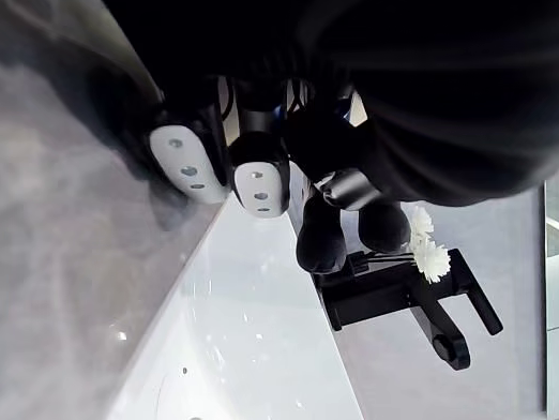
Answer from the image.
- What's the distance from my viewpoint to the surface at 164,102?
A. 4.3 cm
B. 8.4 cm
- B
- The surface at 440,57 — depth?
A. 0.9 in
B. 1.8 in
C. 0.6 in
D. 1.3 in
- B
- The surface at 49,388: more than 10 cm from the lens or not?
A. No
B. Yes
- A
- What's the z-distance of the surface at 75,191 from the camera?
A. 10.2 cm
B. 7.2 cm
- B
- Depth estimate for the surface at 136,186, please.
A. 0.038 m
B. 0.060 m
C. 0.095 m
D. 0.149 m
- C
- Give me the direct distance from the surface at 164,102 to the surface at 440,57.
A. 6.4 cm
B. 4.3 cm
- A
